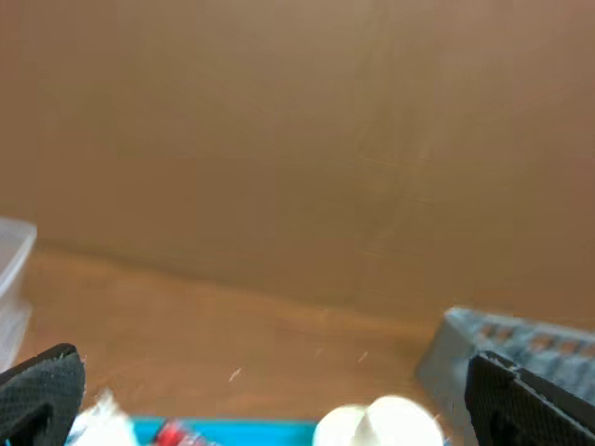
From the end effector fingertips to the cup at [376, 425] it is 10.0 inches.
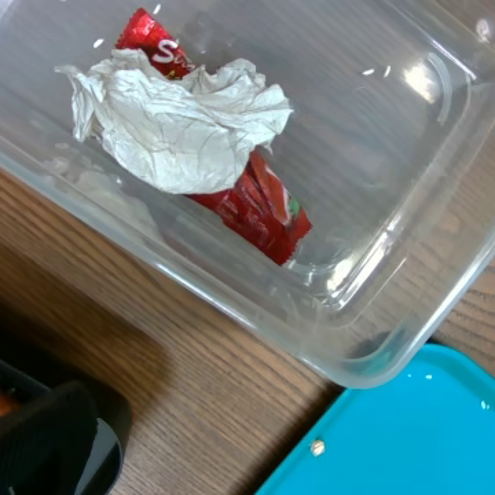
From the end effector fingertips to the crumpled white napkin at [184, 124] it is 5.8 inches.
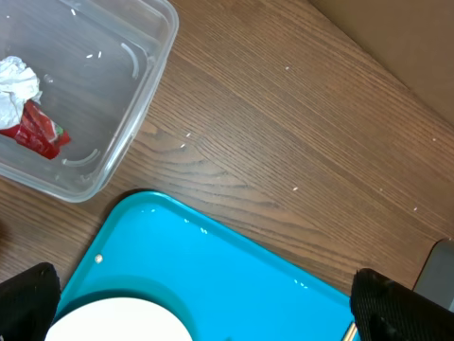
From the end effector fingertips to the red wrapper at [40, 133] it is 10.6 inches.
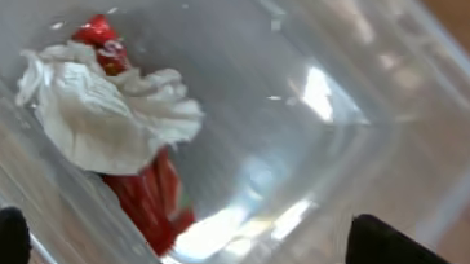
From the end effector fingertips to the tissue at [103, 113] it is 5.2 inches.
